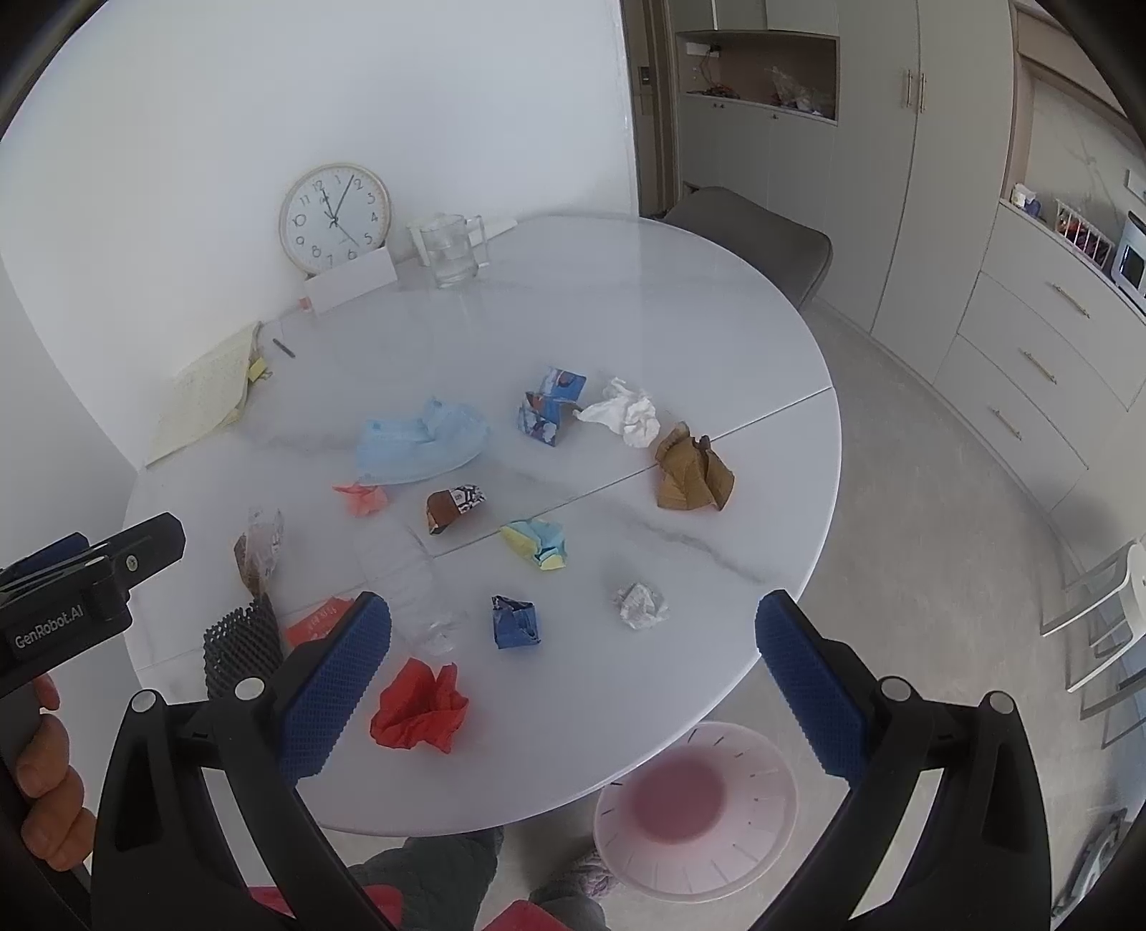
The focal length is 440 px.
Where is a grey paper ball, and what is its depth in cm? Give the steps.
Position in the image: (639, 606)
Edge pixels: (620, 617), (660, 593)
Size in the image = √((660 - 620)² + (617 - 593)²) = 47 px
Actual size ≈ 3.7 cm
Distance = focal length · actual size / size in the image = 440 · 3.7 / 47 = 34.6 cm
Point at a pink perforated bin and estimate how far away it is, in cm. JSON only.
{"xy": [699, 810], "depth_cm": 52.1}
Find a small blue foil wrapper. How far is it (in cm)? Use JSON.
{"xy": [516, 621], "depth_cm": 32.6}
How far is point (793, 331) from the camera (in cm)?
55.5
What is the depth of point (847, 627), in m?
0.96
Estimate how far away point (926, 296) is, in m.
1.25
